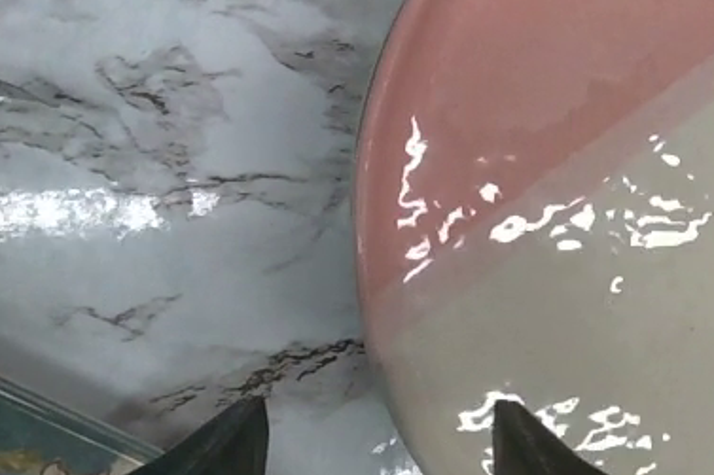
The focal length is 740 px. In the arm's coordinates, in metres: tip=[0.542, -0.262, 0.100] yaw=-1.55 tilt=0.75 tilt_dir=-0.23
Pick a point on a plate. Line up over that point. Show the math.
Plate: at (684, 139)
Going straight down, the gripper lands at: (334, 349)
Offset right in the image ≈ 0.081 m
Offset up in the image ≈ 0.058 m
Image right, in the arm's axes = (cos(yaw), sin(yaw)) = (cos(-1.55), sin(-1.55)) = (0.021, -1.000)
Image up, in the arm's axes = (-sin(yaw), cos(yaw)) = (1.000, 0.021)
Move = offset right × image right + offset up × image up = 0.081 × (0.021, -1.000) + 0.058 × (1.000, 0.021) = (0.060, -0.080) m
Goal = tip + move = (0.542, -0.262) + (0.060, -0.080) = (0.602, -0.342) m
Length of the move = √(0.060² + (-0.080)²) = 0.100 m
Lined up before the move (within 0.02 m)? 0.100 ≥ 0.02, so no
